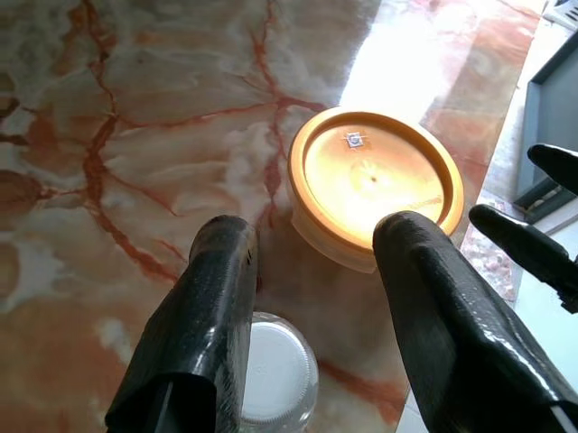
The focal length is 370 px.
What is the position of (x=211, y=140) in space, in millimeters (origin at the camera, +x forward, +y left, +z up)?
(318, 70, 67)

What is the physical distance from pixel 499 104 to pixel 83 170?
42.9 cm

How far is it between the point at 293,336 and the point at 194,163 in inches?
8.68

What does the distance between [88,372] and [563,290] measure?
299 millimetres

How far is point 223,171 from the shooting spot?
11.95 inches

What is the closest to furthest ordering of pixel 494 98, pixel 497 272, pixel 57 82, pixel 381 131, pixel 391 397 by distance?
1. pixel 391 397
2. pixel 381 131
3. pixel 57 82
4. pixel 494 98
5. pixel 497 272

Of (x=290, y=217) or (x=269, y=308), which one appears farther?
(x=290, y=217)

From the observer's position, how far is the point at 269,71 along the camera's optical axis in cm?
37.4

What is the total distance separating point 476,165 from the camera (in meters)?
0.357

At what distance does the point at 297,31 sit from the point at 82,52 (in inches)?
8.85

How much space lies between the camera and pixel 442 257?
0.071 meters

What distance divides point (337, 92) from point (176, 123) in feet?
0.539

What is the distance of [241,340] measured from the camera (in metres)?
0.076

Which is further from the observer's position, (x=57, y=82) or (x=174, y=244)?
(x=57, y=82)

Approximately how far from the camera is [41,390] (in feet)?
0.688

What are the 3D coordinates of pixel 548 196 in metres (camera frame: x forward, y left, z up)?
(1.194, -0.841, 0.069)

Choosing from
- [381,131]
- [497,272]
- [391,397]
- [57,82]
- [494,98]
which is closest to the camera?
[391,397]

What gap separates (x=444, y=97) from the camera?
1.316ft

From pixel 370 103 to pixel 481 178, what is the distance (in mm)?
132

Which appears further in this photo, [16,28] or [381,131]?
[16,28]

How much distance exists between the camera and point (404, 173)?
267 mm

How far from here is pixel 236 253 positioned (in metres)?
0.084

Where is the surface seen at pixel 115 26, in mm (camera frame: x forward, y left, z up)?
(372, 182, 196)
